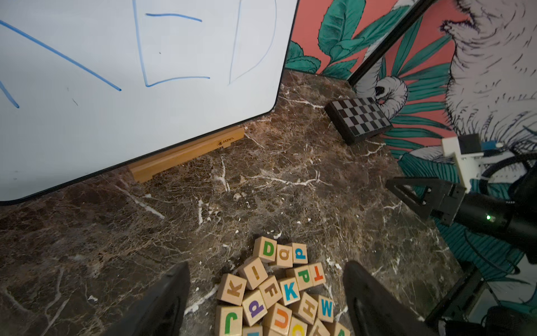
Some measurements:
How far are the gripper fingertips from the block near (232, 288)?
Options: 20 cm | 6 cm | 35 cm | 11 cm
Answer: 20 cm
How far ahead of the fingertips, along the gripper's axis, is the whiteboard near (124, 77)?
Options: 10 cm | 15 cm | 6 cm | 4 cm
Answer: 15 cm
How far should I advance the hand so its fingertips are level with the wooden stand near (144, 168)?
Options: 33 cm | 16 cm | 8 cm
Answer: 16 cm
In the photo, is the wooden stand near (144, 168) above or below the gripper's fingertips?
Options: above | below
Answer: above
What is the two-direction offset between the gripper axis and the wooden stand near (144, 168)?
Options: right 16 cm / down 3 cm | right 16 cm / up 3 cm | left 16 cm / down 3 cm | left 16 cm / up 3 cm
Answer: left 16 cm / down 3 cm
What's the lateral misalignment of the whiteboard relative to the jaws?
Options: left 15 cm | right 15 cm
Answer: left 15 cm
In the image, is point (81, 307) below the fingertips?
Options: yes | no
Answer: yes
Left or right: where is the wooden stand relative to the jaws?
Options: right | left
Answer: left
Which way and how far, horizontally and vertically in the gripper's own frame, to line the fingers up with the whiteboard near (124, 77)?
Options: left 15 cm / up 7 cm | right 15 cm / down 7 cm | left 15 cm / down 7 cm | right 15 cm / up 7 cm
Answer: left 15 cm / up 7 cm
